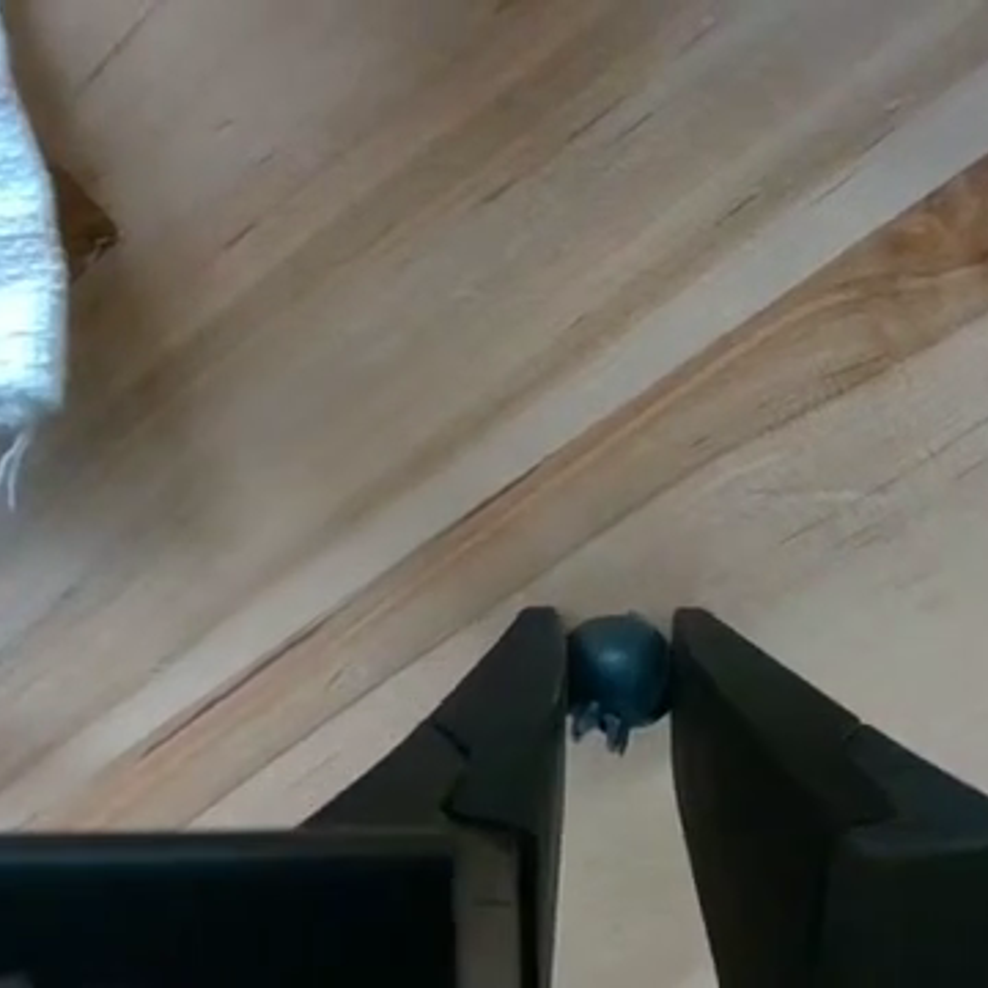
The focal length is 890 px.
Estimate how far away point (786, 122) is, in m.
0.09
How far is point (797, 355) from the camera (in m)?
0.10
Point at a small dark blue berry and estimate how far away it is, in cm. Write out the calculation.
Location: (618, 654)
Endpoints: (618, 616), (618, 753)
Apparent span = 753 - 616 = 137 px
Physical span ≈ 1.6 cm
Distance = focal length * physical span / apparent span = 890 * 1.6 / 137 = 10.4 cm
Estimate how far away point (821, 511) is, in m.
0.10
